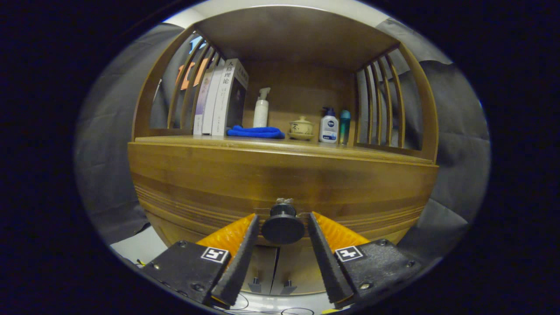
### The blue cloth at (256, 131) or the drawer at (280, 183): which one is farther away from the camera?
blue cloth

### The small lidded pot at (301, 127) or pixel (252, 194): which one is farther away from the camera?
small lidded pot at (301, 127)

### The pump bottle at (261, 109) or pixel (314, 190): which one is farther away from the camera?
pump bottle at (261, 109)

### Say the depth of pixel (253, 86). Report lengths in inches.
18.2

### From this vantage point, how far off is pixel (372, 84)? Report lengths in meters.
0.365

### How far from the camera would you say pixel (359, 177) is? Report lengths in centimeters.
14.0

